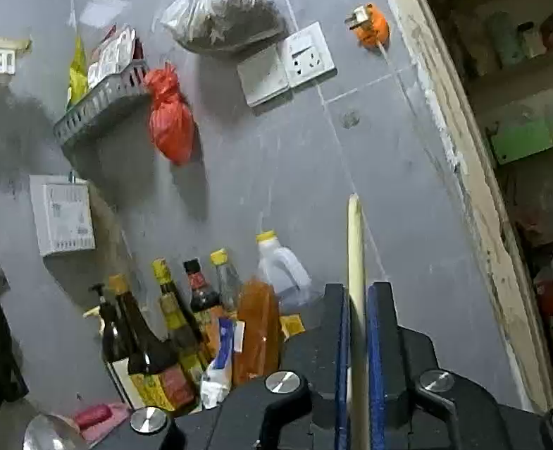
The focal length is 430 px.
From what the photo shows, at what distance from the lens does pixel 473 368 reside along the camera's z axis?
634 millimetres

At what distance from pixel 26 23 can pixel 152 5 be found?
0.35 metres

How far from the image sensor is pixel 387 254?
2.201ft

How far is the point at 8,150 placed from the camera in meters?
0.78

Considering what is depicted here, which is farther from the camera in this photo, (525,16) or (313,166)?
(525,16)

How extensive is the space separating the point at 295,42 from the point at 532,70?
144.2cm

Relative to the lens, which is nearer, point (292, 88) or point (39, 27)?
point (292, 88)

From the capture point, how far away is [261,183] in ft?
2.50

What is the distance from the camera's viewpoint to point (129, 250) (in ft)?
3.21

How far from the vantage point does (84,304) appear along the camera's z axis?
0.85 meters

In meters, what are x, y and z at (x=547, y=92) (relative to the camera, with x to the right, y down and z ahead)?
(1.161, -0.564, 1.549)

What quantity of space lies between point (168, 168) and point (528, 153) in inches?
54.16

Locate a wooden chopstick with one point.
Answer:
[354,252]

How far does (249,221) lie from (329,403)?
70.8 cm

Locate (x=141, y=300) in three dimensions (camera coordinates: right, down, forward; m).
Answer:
(-0.305, 0.169, 0.929)

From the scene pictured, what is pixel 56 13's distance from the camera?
93.1cm

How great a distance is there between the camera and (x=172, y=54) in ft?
2.67

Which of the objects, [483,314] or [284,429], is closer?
[284,429]
